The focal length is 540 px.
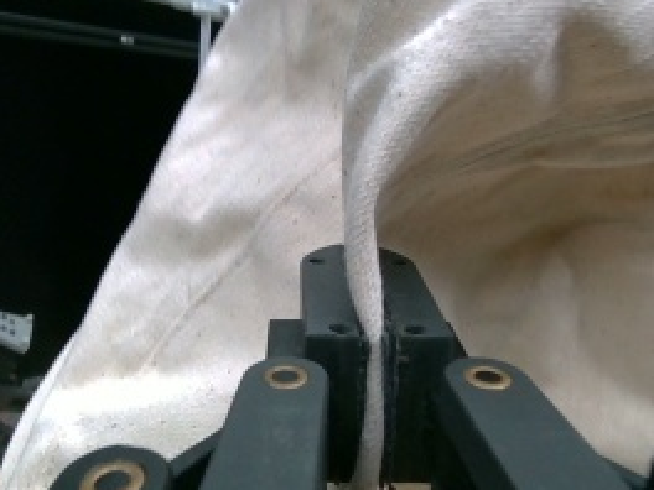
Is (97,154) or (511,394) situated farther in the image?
(97,154)

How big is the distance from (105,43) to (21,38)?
155mm

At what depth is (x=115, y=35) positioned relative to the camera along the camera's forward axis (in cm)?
109.8

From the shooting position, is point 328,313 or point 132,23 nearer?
point 328,313

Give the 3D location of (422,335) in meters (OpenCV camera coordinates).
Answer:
(0.014, 0.013, 0.079)

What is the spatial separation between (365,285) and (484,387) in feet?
0.09

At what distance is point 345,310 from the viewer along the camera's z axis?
0.286 ft

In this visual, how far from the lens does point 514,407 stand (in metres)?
0.07

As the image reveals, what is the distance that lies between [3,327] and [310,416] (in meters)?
0.40

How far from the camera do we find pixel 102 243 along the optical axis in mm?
1199

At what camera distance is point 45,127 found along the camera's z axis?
3.490 ft

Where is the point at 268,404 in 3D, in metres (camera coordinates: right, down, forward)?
(-0.007, 0.020, 0.065)

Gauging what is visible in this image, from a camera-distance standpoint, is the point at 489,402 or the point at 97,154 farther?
the point at 97,154

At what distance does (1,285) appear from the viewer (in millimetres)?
1094

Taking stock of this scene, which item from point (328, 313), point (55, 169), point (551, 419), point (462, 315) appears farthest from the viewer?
point (55, 169)

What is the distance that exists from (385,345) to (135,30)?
121.3 centimetres

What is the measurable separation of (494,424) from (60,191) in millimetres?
1209

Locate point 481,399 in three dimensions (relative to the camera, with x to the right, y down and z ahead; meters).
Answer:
(0.019, 0.019, 0.066)

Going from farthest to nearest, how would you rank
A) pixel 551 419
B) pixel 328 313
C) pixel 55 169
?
pixel 55 169
pixel 328 313
pixel 551 419

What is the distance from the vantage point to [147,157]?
121.2 centimetres

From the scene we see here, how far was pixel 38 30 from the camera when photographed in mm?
1009

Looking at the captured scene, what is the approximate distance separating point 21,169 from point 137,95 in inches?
11.28

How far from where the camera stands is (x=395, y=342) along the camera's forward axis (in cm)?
8.0
